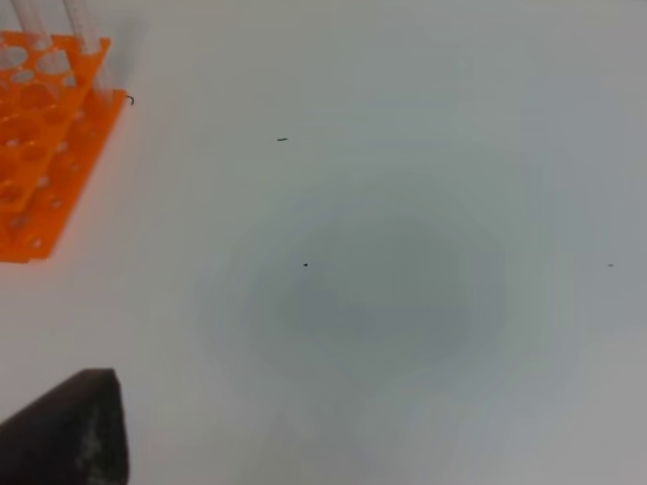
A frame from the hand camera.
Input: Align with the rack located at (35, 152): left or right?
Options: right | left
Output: left
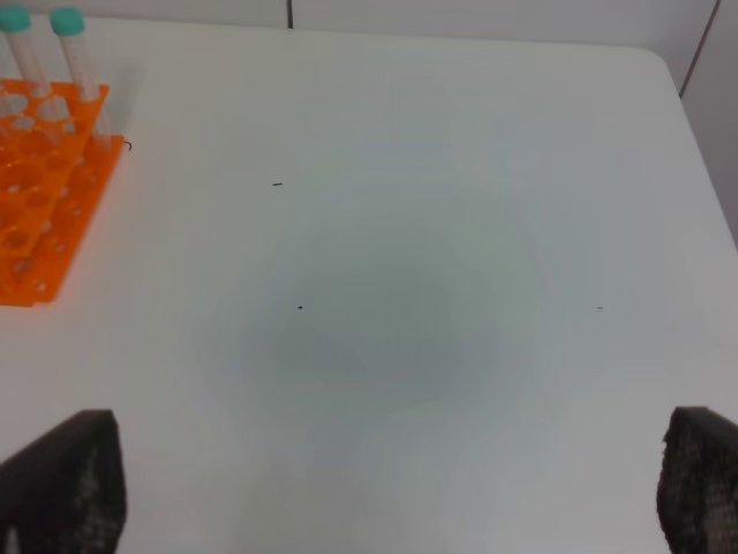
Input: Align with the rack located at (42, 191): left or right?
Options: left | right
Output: left
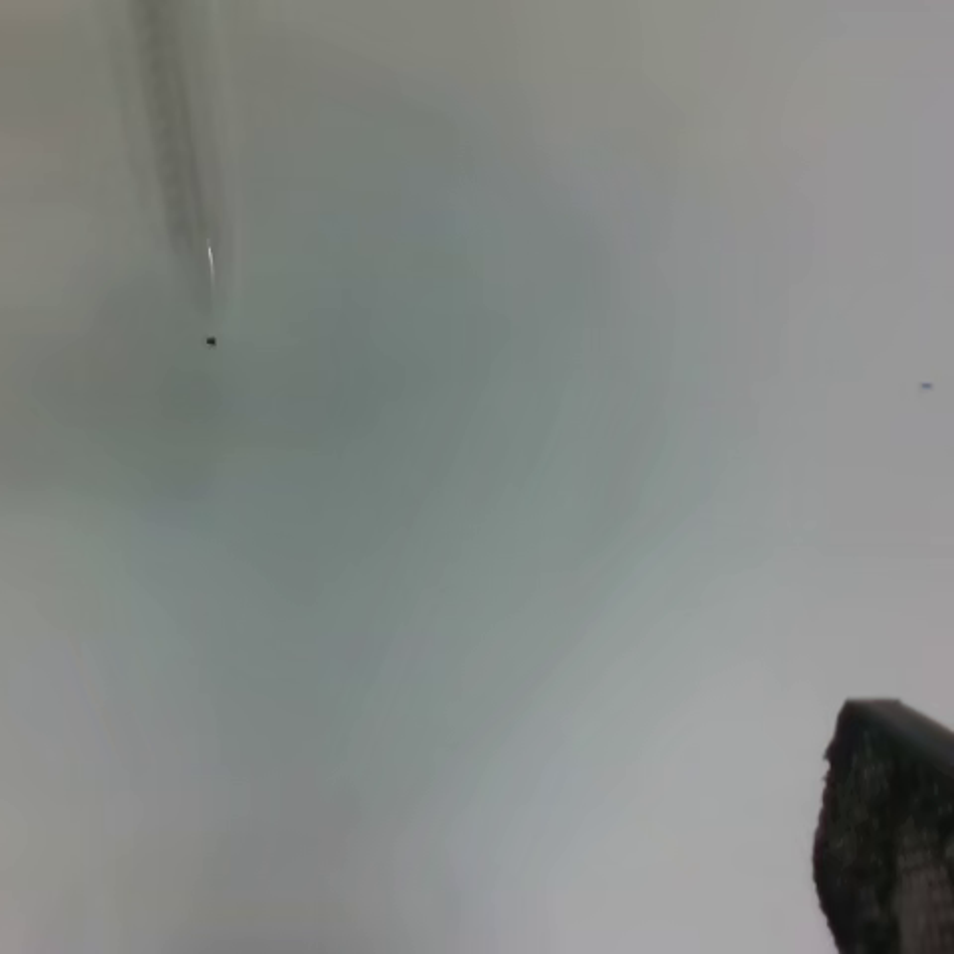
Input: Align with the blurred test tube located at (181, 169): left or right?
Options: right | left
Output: left
